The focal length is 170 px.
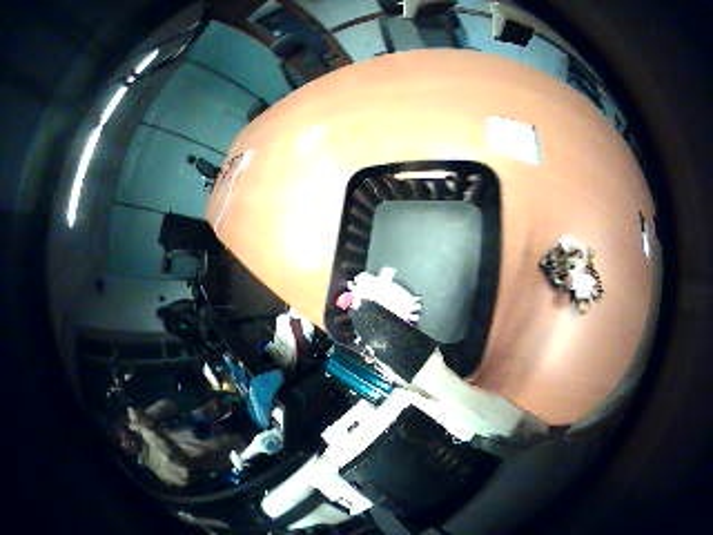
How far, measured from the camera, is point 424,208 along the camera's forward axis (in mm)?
377

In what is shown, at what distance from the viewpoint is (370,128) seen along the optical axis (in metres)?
0.494

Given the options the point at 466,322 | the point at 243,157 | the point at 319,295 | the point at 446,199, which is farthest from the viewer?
the point at 243,157

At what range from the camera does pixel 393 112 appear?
45.6cm

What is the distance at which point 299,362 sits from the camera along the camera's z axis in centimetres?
106.2

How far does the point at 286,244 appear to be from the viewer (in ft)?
2.065

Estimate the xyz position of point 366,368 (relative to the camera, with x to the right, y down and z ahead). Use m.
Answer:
(0.041, 0.326, 0.457)

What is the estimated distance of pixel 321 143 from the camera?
60.8cm

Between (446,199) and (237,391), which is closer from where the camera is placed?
(446,199)

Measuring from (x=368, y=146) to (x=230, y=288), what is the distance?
3.271 meters

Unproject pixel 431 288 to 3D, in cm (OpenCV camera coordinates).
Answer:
(17.5, 5.9, 35.2)

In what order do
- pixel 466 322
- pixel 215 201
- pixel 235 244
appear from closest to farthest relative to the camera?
pixel 466 322 < pixel 235 244 < pixel 215 201

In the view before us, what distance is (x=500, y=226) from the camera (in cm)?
19.6

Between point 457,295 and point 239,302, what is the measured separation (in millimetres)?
2999

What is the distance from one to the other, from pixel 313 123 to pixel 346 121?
0.785ft

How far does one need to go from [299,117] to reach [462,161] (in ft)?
3.322

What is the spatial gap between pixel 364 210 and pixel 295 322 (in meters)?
1.032

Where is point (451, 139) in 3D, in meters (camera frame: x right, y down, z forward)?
(0.273, -0.343, 0.355)

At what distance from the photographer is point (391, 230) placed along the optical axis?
415 mm

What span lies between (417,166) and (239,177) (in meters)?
1.379

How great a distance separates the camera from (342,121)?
0.575 m

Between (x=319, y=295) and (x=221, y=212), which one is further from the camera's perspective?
(x=221, y=212)
